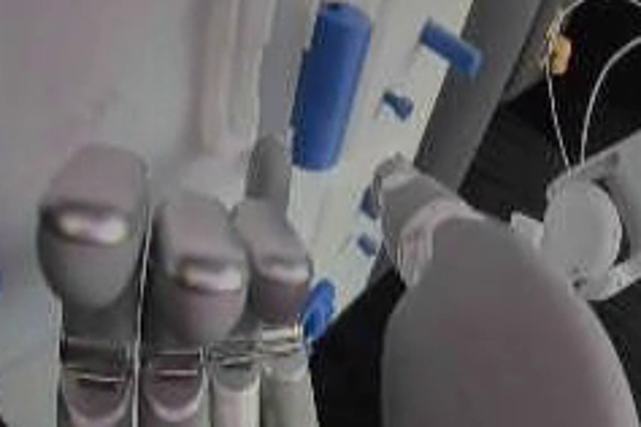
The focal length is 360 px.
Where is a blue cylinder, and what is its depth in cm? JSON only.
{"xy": [339, 49], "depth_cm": 13.1}
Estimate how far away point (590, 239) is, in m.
0.269
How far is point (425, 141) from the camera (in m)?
0.386
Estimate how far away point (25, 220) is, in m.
0.094
